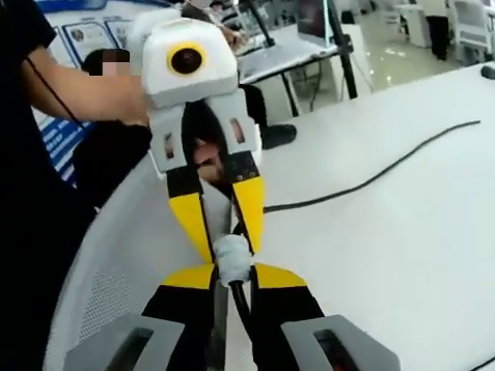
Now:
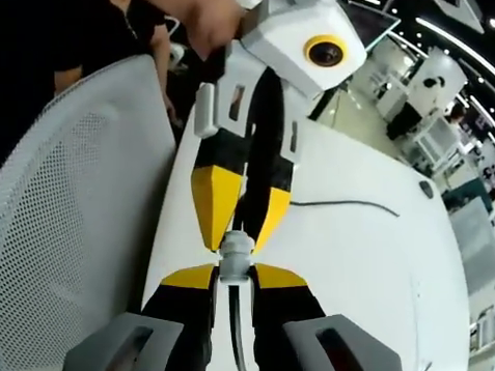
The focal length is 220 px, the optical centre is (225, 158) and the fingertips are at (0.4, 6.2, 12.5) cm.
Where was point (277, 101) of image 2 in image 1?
[209, 116]
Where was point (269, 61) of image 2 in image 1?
[177, 100]
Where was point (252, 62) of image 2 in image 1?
[171, 110]
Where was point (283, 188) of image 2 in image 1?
[248, 177]
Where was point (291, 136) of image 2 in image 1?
[235, 132]
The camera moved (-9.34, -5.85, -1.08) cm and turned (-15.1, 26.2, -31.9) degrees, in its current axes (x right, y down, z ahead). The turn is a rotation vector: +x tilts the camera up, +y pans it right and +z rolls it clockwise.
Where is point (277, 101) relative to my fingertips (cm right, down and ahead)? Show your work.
In image 1: (209, 116)
Lens distortion: small
Corrected for the turn = (209, 116) rotated by (15.1, -26.2, 31.9) degrees = (146, 9)
Shift in x = 146 - 277 = -131 px
Pixels from centre = 146 - 225 = -79 px
Depth = (focal length × move right - pixels from centre × move ahead) / shift = (220 × (-9.34) - (-79) × (-1.08)) / (-131) = (-2054.8 - 85.32) / (-131) = -2140.12 / (-131) = 16.3 cm
Right of the camera ≈ 4.0 cm
Down from the camera ≈ -4.5 cm
From the fingertips = (right, down, depth) - fingertips = (4.0, -4.5, 16.3) - (0.4, 6.2, 12.5) = (3.6, -10.7, 3.8) cm
Would closing now pinch that exact spot? no
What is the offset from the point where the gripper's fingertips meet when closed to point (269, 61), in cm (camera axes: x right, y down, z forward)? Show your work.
In image 1: (177, 100)
Lens distortion: small
Corrected for the turn = (177, 100) rotated by (15.1, -26.2, 31.9) degrees = (117, -45)
Shift in x = 117 - 269 = -152 px
Pixels from centre = 117 - 225 = -108 px
Depth = (focal length × move right - pixels from centre × move ahead) / shift = (220 × (-9.34) - (-108) × (-1.08)) / (-152) = (-2054.8 - 116.64) / (-152) = -2171.44 / (-152) = 14.3 cm
Right of the camera ≈ 3.1 cm
Down from the camera ≈ -6.9 cm
From the fingertips = (right, down, depth) - fingertips = (3.1, -6.9, 14.3) - (0.4, 6.2, 12.5) = (2.7, -13.1, 1.8) cm
Would closing now pinch that exact spot? no
